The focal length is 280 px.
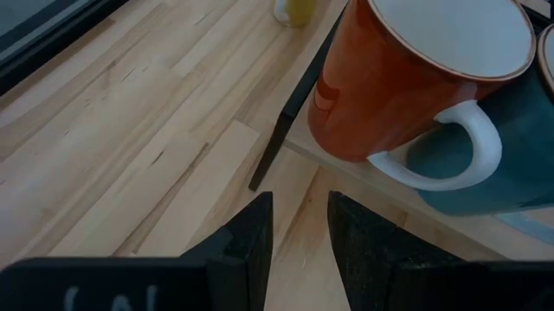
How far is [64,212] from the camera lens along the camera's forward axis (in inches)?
11.79

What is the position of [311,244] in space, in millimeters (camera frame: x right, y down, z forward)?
(38, 105, 337)

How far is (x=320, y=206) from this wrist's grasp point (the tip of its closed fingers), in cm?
25.6

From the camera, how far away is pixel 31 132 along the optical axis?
324 millimetres

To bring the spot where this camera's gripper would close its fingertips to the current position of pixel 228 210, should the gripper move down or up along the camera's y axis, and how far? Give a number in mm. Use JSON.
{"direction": "down", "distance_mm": 43}

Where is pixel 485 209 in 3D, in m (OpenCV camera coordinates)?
(0.128, 0.032, 0.173)

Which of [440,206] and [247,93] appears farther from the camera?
[247,93]

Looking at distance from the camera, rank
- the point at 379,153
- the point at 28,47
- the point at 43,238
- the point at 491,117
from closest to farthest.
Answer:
1. the point at 491,117
2. the point at 379,153
3. the point at 43,238
4. the point at 28,47

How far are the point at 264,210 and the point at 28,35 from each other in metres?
0.449

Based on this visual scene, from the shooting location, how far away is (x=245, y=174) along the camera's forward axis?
356 millimetres

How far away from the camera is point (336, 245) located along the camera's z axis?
0.096 meters

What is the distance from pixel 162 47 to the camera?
404 mm

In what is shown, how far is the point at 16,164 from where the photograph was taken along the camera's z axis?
0.308 meters

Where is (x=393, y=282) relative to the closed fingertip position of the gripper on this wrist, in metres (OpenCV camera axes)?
(0.014, 0.008, -0.050)

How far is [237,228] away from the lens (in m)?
0.074

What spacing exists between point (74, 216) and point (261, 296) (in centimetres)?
31.0

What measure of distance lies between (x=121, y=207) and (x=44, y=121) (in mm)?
146

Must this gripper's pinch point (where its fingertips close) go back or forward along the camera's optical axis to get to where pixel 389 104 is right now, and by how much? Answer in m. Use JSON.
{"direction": "forward", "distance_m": 0.034}

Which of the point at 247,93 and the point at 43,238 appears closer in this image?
the point at 43,238

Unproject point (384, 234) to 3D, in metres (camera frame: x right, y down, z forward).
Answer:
(0.027, 0.019, 0.070)

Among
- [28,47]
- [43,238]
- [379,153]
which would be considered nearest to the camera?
[379,153]

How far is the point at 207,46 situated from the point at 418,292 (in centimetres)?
43.8

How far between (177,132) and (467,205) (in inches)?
12.43

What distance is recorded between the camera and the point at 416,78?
0.123 metres

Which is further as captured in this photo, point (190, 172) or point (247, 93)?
point (247, 93)

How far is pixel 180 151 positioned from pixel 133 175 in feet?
0.197

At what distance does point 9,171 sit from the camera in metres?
0.304
